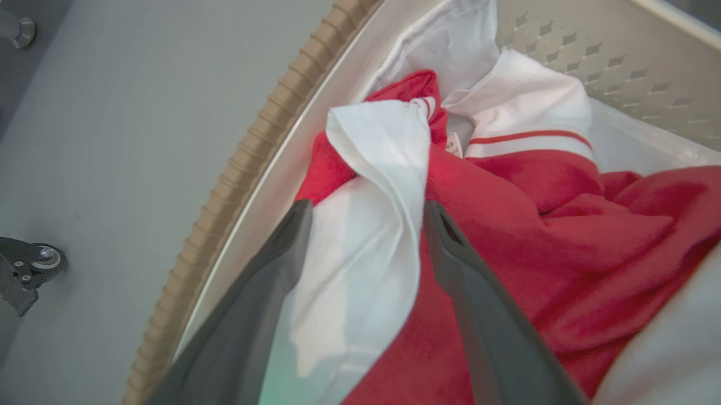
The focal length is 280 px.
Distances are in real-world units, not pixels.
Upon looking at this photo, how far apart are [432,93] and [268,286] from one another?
0.381 feet

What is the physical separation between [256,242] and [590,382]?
135mm

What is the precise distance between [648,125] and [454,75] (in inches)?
4.31

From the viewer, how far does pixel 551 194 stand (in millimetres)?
114

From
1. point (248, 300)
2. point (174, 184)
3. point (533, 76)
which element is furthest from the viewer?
point (174, 184)

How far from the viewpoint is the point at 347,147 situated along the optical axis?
0.098m

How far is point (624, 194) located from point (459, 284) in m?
0.095

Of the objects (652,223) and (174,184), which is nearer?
(652,223)

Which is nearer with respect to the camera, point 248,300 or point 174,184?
point 248,300

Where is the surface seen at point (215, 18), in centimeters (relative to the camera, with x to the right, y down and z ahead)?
(-14.5, -17.5, 26.5)

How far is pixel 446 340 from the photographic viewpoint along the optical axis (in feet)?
0.377

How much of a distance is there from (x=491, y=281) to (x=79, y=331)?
1.321 feet

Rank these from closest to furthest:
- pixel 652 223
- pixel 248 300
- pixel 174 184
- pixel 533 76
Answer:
pixel 248 300 < pixel 652 223 < pixel 533 76 < pixel 174 184

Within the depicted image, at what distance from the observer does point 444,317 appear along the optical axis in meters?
0.114

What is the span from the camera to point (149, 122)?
0.268 m

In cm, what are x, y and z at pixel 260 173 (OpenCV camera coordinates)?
(-3.9, -0.8, 10.7)

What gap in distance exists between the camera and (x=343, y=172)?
0.107 m

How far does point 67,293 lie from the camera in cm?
27.0

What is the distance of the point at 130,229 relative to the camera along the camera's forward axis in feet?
0.868

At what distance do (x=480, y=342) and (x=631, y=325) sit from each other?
0.066 metres

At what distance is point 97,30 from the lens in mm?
281

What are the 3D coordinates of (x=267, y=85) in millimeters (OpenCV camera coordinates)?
(-87, -101, 254)
